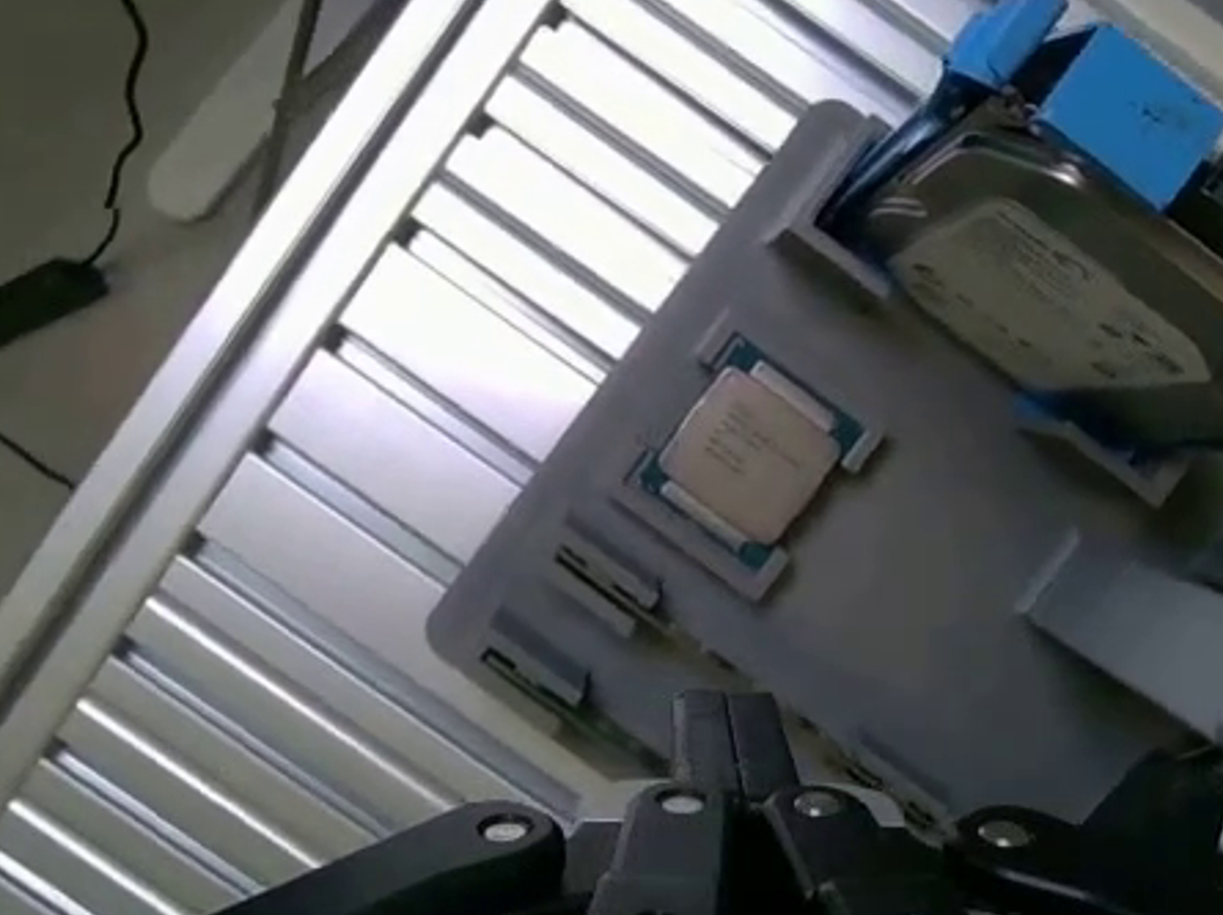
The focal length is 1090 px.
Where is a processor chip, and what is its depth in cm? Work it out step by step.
Position in the image: (746, 454)
Edges: (710, 515), (794, 393)
Apparent size = sqrt((794 - 710)^2 + (515 - 393)^2) = 148 px
Actual size: about 4.3 cm
Depth = focal length * actual size / apparent size = 1090 * 4.3 / 148 = 31.7 cm
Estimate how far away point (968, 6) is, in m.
0.33
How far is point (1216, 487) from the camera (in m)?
0.33
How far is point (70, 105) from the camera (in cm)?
120.4
